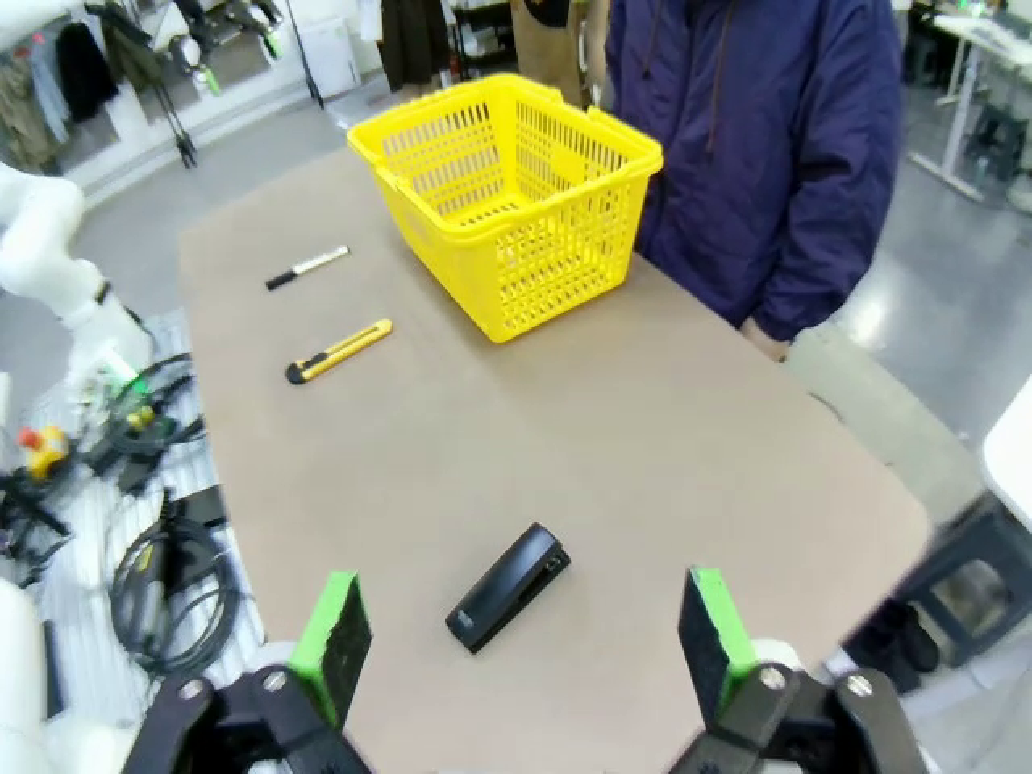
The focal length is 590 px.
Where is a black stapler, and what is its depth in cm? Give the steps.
Position in the image: (536, 557)
Endpoints: (457, 637), (555, 539)
Span in pixels = sqrt((555 - 457)^2 + (637 - 539)^2) = 139 px
Actual span ≈ 11.2 cm
Distance from the camera = focal length * actual span / span in pixels = 590 * 11.2 / 139 = 47.5 cm
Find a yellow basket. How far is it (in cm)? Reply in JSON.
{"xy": [513, 189], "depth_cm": 85.4}
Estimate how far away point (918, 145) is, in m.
2.615
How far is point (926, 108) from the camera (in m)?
2.956
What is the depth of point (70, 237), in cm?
72.7
